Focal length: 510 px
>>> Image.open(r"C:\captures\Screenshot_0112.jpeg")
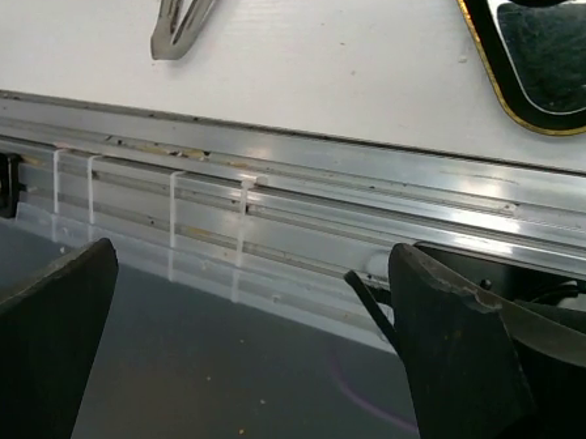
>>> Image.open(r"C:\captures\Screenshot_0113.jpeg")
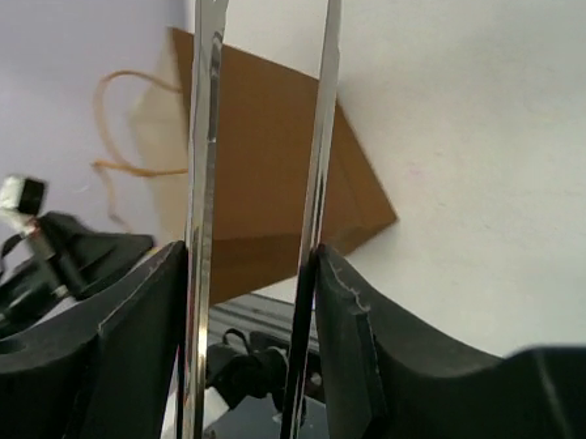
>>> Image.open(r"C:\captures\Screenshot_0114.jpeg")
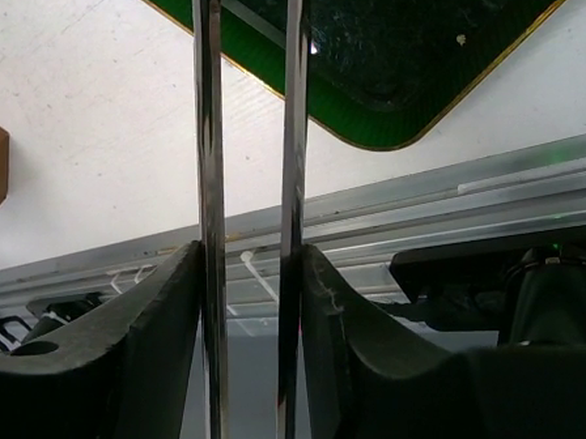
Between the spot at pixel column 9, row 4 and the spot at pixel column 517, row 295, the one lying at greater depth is the spot at pixel column 9, row 4.
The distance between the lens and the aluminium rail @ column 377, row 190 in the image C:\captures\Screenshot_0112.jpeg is 0.332 meters.
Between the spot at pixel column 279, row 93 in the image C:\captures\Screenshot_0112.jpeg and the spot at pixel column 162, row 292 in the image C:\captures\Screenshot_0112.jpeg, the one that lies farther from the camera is the spot at pixel column 162, row 292 in the image C:\captures\Screenshot_0112.jpeg.
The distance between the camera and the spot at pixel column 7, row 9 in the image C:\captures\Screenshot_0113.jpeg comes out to 0.821 meters.
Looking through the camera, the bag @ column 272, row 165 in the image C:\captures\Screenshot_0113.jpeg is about 0.510 meters away.
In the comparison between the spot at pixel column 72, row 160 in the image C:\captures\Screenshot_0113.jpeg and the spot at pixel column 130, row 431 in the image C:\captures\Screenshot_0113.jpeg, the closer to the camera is the spot at pixel column 130, row 431 in the image C:\captures\Screenshot_0113.jpeg.
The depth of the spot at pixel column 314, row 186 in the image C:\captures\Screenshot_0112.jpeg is 0.354 meters.
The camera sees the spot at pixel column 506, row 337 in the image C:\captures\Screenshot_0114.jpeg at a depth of 0.253 meters.
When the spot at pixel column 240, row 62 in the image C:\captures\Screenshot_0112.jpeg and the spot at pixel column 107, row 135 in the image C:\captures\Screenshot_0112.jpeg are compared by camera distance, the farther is the spot at pixel column 107, row 135 in the image C:\captures\Screenshot_0112.jpeg.
